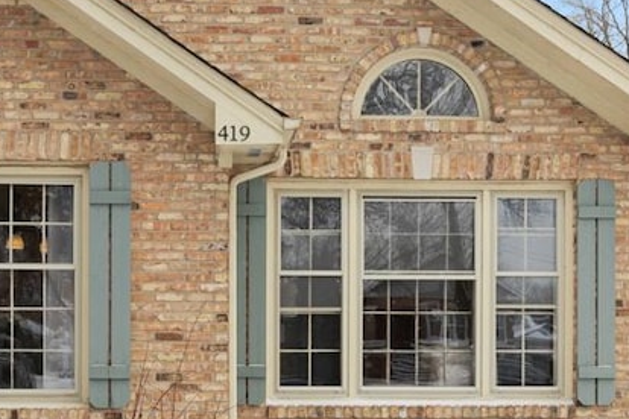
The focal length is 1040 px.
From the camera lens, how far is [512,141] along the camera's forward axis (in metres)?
8.51

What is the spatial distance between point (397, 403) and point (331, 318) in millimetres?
835

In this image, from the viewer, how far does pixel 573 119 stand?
338 inches

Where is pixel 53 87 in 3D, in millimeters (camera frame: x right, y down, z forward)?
(-1863, -879, 7248)

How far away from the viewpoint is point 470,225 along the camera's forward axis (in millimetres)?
8547

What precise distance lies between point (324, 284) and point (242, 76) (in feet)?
5.91

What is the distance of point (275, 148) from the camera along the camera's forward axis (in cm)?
741

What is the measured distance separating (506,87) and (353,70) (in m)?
1.23

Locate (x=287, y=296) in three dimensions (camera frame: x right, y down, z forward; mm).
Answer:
(-222, 700, 8345)

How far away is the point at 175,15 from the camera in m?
8.32

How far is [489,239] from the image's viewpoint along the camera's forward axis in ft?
28.0

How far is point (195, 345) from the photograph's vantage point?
736cm

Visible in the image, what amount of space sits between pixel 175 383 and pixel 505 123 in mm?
3367

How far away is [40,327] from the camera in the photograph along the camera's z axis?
24.1 ft

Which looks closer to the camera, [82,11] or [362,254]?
[82,11]

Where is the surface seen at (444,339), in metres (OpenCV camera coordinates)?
(1.02, 1.04, 8.53)

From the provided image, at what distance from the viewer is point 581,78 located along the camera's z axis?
845cm

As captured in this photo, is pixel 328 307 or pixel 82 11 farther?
pixel 328 307

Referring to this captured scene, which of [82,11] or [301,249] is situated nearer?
[82,11]

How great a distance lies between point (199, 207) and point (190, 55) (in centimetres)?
113

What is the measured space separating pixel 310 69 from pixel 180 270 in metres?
2.10
